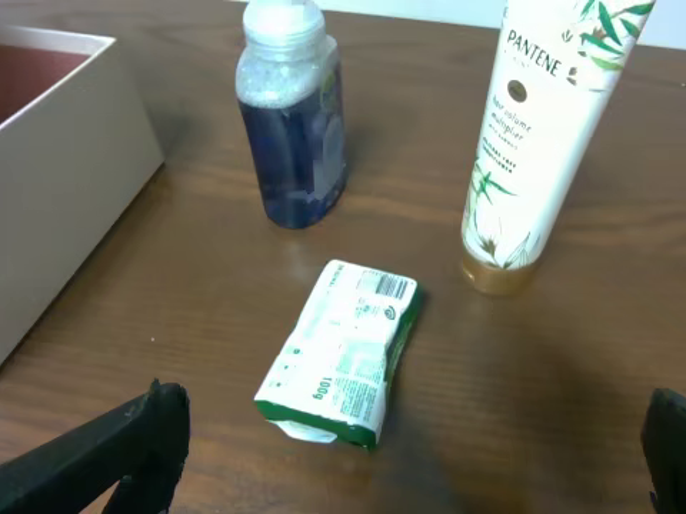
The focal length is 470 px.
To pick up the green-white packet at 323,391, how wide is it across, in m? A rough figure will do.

0.05 metres

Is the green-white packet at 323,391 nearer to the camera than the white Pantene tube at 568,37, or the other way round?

The white Pantene tube

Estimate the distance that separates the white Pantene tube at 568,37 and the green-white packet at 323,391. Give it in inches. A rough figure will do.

7 inches

